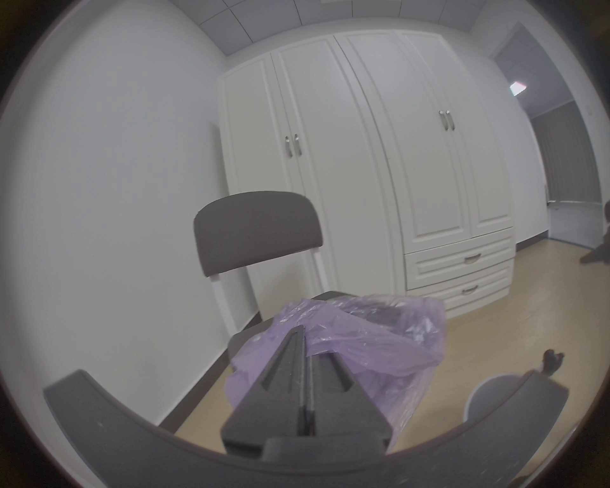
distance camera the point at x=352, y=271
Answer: It's about 0.759 m away.
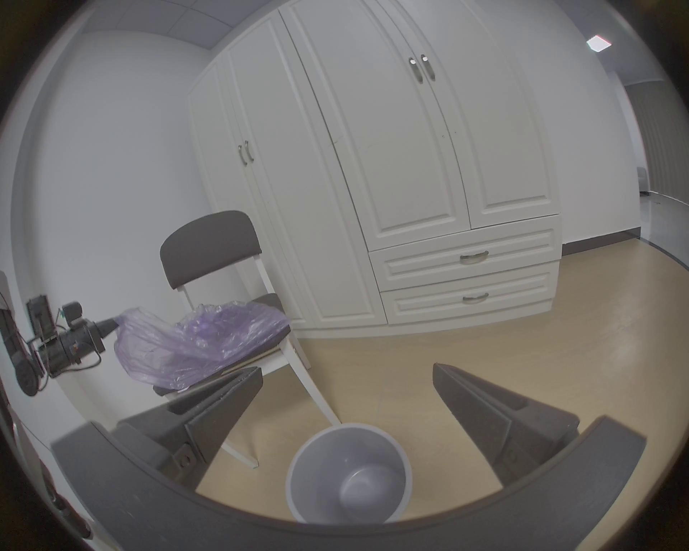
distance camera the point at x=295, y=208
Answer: It's about 0.757 m away.
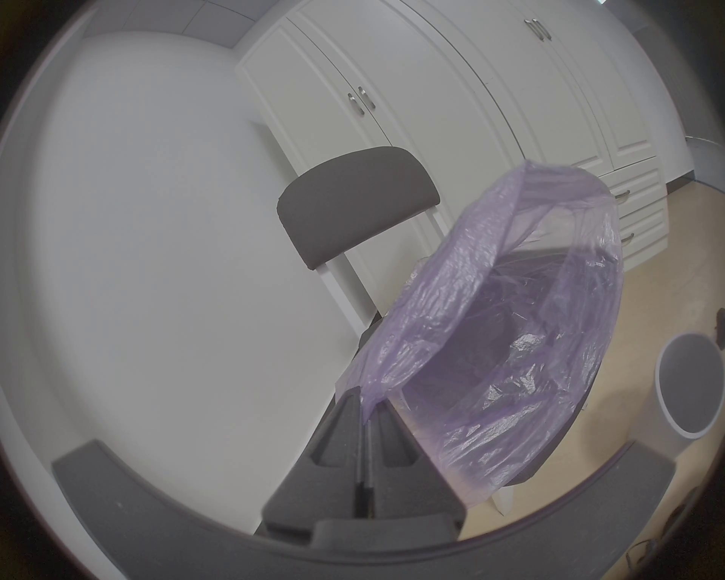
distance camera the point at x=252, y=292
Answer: It's about 0.666 m away.
